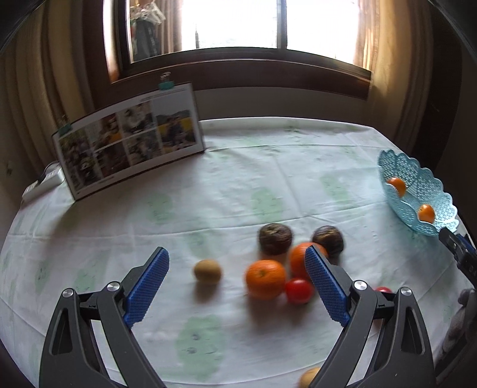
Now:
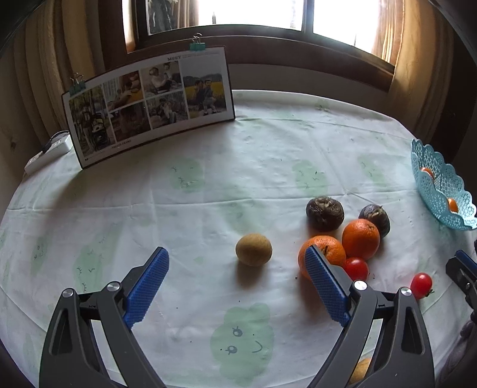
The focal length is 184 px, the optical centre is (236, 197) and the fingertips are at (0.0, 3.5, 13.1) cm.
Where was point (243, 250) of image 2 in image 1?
[197, 273]
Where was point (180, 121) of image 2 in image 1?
[156, 157]
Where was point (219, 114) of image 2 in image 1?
[190, 148]
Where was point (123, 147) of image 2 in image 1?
[108, 183]
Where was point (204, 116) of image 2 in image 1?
[177, 151]
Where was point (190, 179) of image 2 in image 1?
[162, 212]
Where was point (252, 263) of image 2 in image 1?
[207, 283]
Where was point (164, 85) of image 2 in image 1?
[139, 125]
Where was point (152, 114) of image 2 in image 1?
[131, 152]
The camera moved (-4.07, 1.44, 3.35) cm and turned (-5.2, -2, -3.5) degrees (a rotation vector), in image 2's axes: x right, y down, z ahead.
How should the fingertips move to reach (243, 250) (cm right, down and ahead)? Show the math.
Same point in image 1: (197, 273)
Lens distortion: too large to triangulate
Estimated depth ≈ 13.5 cm
Right of the camera = (x − centre x) × depth ÷ focal length = (243 − 236) × 13.5 ÷ 184 = 0.5 cm
Down from the camera = (y − centre y) × depth ÷ focal length = (250 − 197) × 13.5 ÷ 184 = 3.9 cm
Offset = (right, down, depth) − fingertips = (0.5, 3.9, 13.5) − (0.0, 3.5, 13.1) = (0.5, 0.4, 0.4) cm
If I closed now, would that point be between the fingertips? yes
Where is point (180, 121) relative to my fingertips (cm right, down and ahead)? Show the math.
Same point in image 1: (156, 157)
Lens distortion: too large to triangulate
Estimated depth ≈ 27.7 cm
Right of the camera ≈ -9.3 cm
Down from the camera ≈ -12.6 cm
Offset = (right, down, depth) − fingertips = (-9.3, -12.6, 27.7) − (0.0, 3.5, 13.1) = (-9.3, -16.1, 14.6) cm
If I closed now, would that point be between the fingertips? no
